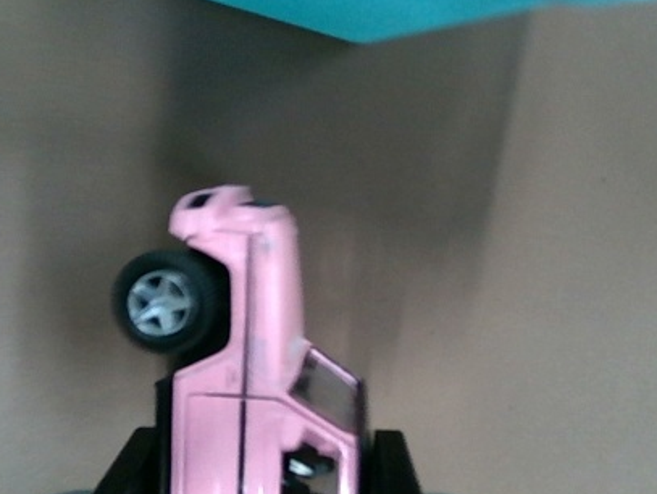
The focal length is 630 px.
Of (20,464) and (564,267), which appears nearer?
(20,464)

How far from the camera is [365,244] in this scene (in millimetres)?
194

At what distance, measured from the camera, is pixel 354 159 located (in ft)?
0.623

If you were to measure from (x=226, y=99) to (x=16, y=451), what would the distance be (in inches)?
4.47

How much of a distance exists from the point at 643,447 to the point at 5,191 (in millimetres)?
239

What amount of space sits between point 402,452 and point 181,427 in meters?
0.051

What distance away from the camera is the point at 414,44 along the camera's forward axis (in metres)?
0.191

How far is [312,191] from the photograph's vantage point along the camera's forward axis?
18.7 cm

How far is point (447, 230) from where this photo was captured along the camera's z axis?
203mm

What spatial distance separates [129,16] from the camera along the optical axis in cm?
16.4

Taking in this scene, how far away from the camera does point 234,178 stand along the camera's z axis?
179 mm

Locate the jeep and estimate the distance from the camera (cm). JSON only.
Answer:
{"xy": [252, 409], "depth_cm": 12.4}

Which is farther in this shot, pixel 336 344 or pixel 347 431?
pixel 336 344

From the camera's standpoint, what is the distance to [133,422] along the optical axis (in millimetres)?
179

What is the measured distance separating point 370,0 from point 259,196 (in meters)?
0.069

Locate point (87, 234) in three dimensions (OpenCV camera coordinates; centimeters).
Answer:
(-6.6, -0.3, 16.8)

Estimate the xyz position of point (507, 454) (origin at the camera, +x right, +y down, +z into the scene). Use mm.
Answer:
(63, 73, 222)

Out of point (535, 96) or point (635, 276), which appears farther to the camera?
point (635, 276)
